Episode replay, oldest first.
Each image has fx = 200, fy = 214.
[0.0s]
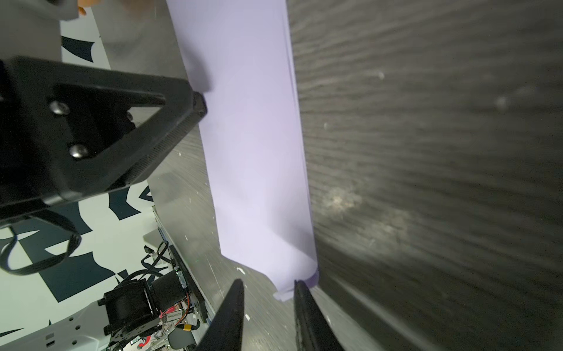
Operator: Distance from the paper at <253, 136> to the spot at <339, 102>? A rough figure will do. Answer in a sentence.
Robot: A straight line from the spot at <339, 102> to the paper at <253, 136> would be 5 centimetres long.
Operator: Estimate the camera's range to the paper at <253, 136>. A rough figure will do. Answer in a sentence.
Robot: The camera sees the paper at <253, 136> at a depth of 10 centimetres.
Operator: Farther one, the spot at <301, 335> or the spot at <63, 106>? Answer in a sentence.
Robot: Of the spot at <301, 335> and the spot at <63, 106>, the one with the larger depth is the spot at <63, 106>.
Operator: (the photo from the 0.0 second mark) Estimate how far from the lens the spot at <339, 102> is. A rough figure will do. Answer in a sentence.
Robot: The spot at <339, 102> sits 6 centimetres from the camera.
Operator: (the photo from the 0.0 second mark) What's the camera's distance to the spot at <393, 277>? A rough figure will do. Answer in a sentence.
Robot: The estimated depth of the spot at <393, 277> from the camera is 7 centimetres.
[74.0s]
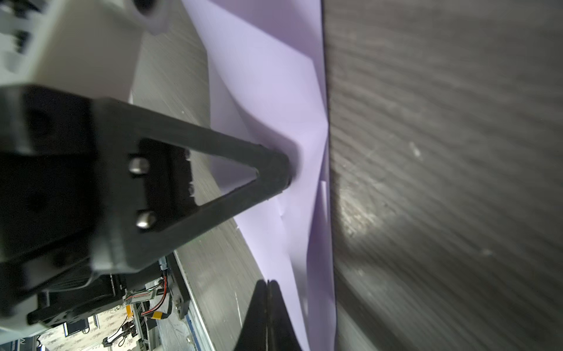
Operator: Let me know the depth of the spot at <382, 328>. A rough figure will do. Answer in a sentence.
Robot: The spot at <382, 328> is at a depth of 8 centimetres.
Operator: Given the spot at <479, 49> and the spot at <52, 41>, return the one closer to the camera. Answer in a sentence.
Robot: When the spot at <479, 49> and the spot at <52, 41> are compared by distance to the camera, the closer is the spot at <479, 49>.
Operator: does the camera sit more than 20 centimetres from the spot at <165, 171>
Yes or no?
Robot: no
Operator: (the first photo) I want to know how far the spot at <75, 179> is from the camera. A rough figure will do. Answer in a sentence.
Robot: The spot at <75, 179> sits 9 centimetres from the camera.
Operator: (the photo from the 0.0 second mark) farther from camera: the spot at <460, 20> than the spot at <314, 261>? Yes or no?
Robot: no
